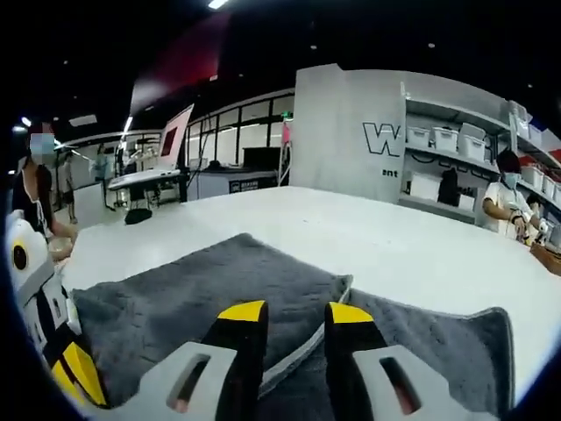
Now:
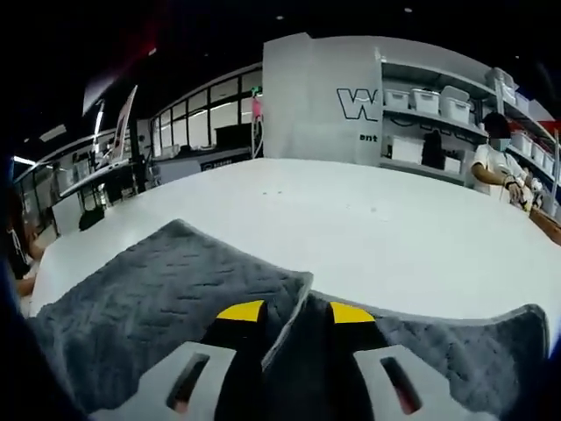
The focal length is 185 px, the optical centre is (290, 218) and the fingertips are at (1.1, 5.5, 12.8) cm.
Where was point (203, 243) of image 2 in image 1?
[272, 253]
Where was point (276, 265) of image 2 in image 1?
[325, 271]
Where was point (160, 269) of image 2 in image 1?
[241, 267]
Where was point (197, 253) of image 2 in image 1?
[269, 260]
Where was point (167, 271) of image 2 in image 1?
[248, 269]
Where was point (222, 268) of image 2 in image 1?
[290, 270]
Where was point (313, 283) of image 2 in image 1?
[350, 282]
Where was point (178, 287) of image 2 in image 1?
[255, 283]
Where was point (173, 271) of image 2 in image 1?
[252, 269]
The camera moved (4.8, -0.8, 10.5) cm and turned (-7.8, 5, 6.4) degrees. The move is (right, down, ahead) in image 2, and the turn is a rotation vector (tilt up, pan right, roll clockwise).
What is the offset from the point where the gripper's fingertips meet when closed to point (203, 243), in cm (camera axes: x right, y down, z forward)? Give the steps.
In image 1: (272, 253)
Lens distortion: too large to triangulate
Estimated depth ≈ 19.4 cm
Right of the camera ≈ -9.9 cm
Down from the camera ≈ 2.8 cm
Offset = (right, down, depth) − fingertips = (-9.9, 2.8, 19.4) − (1.1, 5.5, 12.8) = (-11.0, -2.7, 6.6) cm
Between the fingers? no
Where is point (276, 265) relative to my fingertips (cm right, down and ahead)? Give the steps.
In image 1: (325, 271)
Lens distortion: too large to triangulate
Estimated depth ≈ 18.1 cm
Right of the camera = (x − centre x) × depth ÷ focal length = (276 − 290) × 18.1 ÷ 185 = -1.4 cm
Down from the camera = (y − centre y) × depth ÷ focal length = (265 − 218) × 18.1 ÷ 185 = 4.6 cm
Offset = (right, down, depth) − fingertips = (-1.4, 4.6, 18.1) − (1.1, 5.5, 12.8) = (-2.5, -0.9, 5.3) cm
Between the fingers? no
